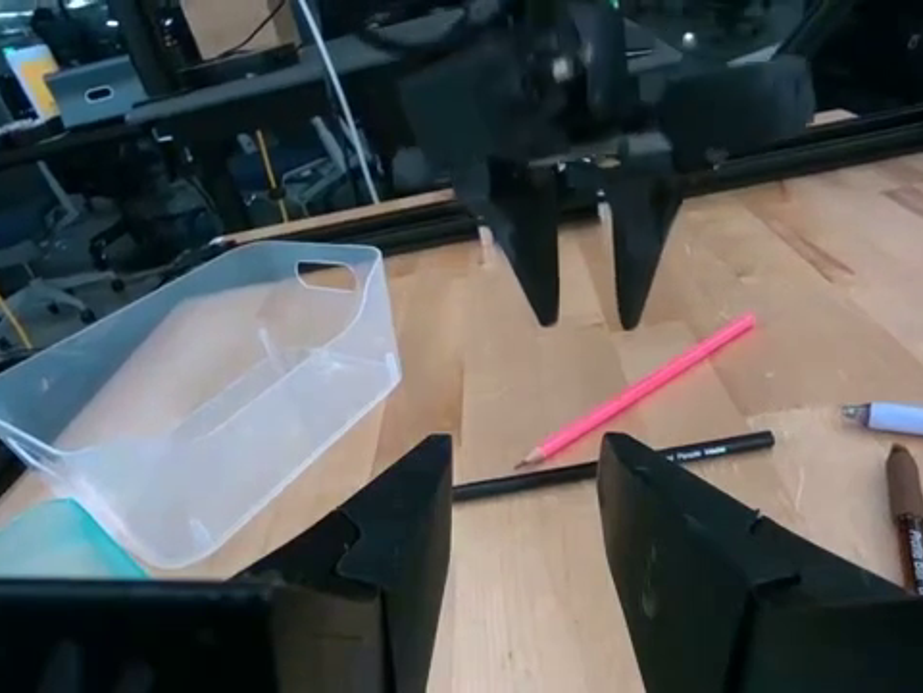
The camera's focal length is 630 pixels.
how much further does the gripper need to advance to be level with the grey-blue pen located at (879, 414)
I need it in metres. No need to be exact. Roughly 0.15 m
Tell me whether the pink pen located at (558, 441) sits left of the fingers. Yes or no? No
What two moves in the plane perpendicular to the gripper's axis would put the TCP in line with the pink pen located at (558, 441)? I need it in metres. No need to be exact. 0.03 m right / 0.09 m down
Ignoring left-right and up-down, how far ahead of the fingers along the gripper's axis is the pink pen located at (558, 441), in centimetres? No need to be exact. Roughly 18 cm
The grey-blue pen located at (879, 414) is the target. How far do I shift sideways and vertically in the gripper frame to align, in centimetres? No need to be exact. 17 cm right / 6 cm down
